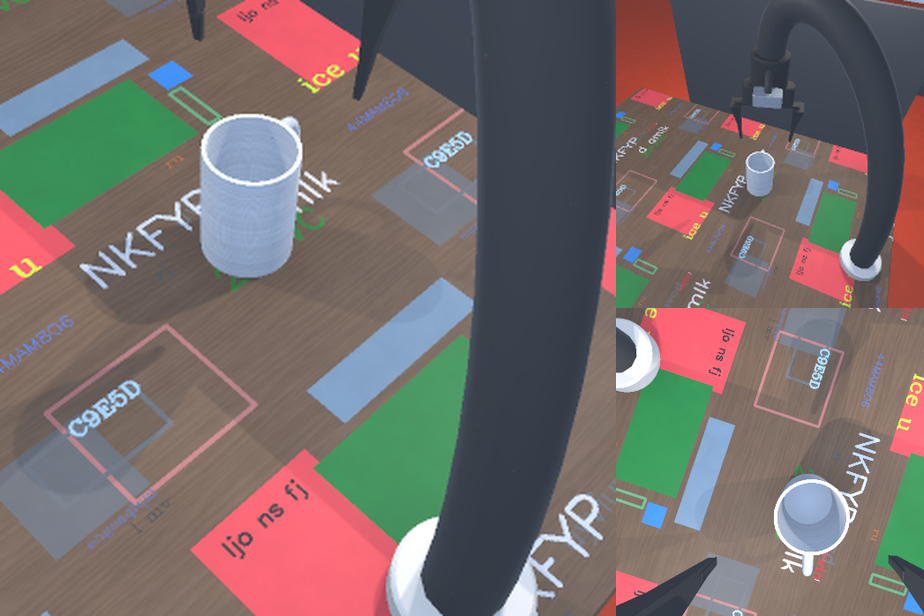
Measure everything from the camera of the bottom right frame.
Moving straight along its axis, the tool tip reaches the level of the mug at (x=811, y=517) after 163 mm.
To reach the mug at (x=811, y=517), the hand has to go right.
